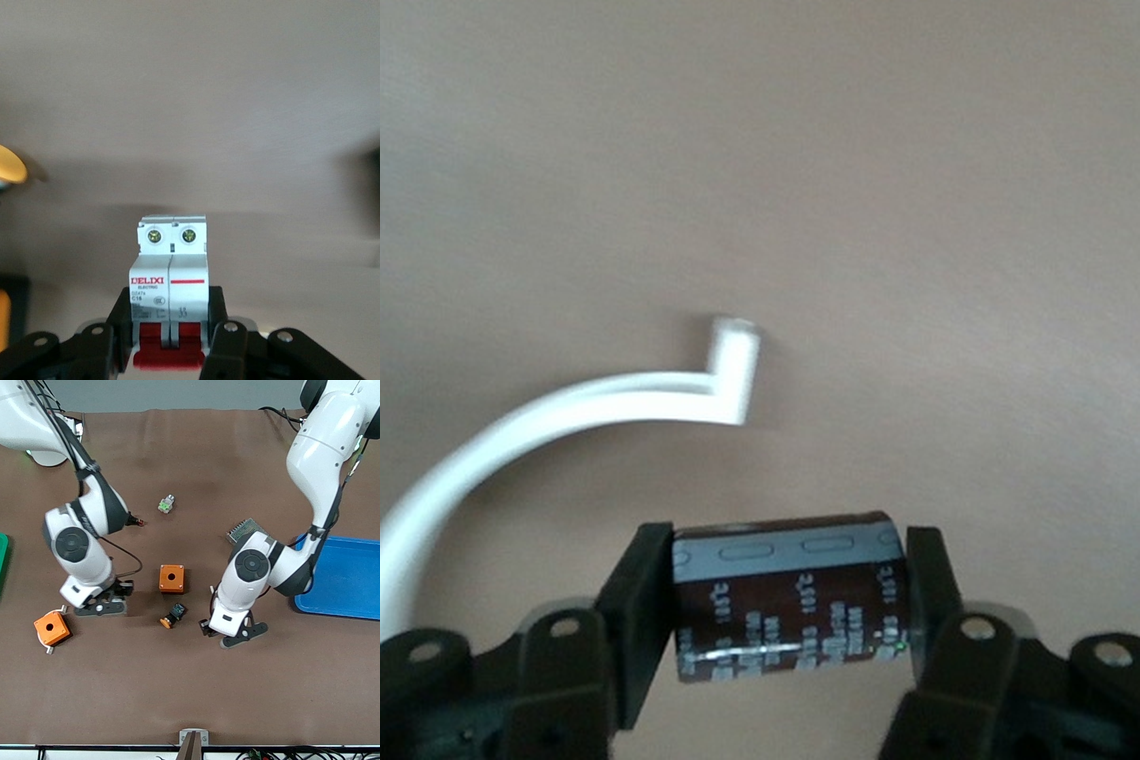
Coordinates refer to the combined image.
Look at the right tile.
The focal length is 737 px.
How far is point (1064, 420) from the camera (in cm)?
24.1
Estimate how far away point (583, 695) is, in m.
0.09
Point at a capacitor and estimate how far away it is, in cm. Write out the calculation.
Location: (792, 595)
Opposite edges: (784, 522), (798, 668)
Span in pixels = √((798 - 784)² + (668 - 522)²) = 147 px
Real span ≈ 2.8 cm
Depth = focal length · real span / span in pixels = 737 · 2.8 / 147 = 14.0 cm
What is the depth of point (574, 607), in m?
0.12
